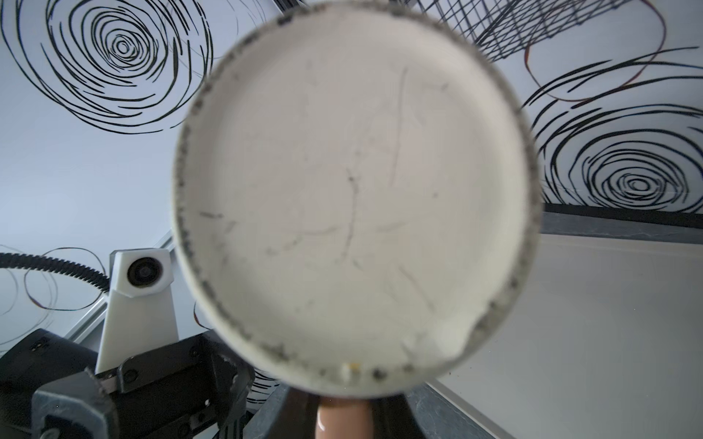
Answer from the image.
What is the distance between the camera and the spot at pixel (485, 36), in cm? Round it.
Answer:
I'd estimate 35 cm.
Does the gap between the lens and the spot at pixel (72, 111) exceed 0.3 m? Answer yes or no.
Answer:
yes
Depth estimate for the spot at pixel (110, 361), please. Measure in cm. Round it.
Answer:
About 17 cm from the camera.
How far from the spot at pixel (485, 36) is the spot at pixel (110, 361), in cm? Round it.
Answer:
My estimate is 53 cm.
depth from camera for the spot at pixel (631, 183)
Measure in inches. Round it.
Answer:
Roughly 13 in.
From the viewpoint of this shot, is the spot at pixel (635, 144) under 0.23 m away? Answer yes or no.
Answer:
no
